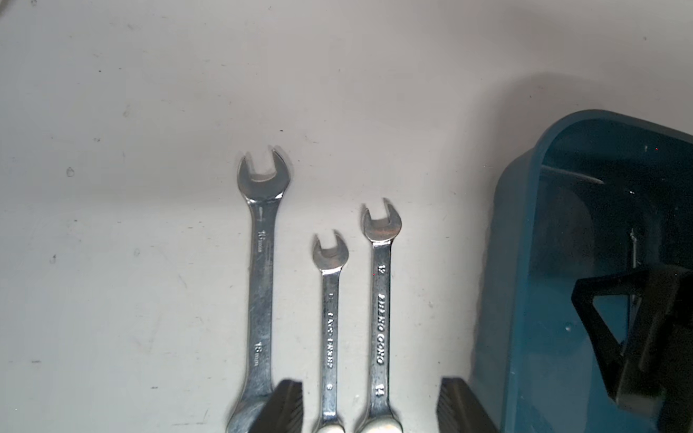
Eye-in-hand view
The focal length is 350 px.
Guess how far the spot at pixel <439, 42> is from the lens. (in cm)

26.0

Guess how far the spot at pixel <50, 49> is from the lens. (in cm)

23.3

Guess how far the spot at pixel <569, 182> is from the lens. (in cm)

25.7

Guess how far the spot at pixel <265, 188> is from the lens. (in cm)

23.5

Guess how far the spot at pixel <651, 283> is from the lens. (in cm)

15.9

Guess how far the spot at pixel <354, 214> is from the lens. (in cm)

24.2

